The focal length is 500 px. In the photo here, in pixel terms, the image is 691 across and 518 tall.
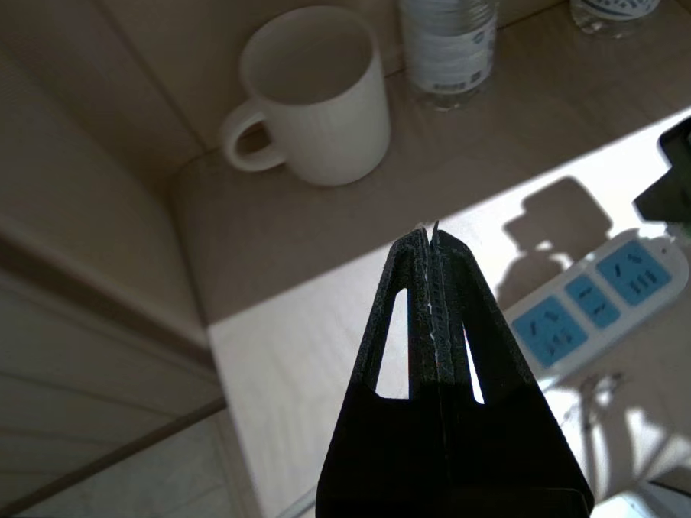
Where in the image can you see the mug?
(310,98)

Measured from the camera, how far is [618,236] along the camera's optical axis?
1.148 ft

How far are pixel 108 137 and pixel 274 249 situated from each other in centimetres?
16.1

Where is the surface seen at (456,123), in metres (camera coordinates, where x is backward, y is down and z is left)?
(-0.468, -0.126, -0.106)

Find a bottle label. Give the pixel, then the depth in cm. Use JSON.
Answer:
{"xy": [447, 40], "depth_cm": 39.0}

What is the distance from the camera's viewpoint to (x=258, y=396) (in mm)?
383

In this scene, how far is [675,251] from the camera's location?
332mm

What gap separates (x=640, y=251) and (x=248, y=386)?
30.1 centimetres

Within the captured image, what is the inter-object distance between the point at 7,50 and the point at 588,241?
428 mm

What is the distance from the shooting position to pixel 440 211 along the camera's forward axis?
0.43 metres

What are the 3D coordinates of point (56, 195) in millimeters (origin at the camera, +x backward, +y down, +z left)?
(-316, -38, 169)

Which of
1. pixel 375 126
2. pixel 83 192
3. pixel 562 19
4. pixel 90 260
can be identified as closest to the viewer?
pixel 90 260

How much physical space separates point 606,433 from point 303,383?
21.2 cm

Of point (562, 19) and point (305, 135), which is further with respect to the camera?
point (562, 19)

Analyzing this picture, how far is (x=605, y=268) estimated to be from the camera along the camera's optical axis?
339 millimetres

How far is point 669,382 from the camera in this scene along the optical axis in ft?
1.05

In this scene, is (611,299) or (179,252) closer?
(611,299)

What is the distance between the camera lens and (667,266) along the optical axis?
0.33 m

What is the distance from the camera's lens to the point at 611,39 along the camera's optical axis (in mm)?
466
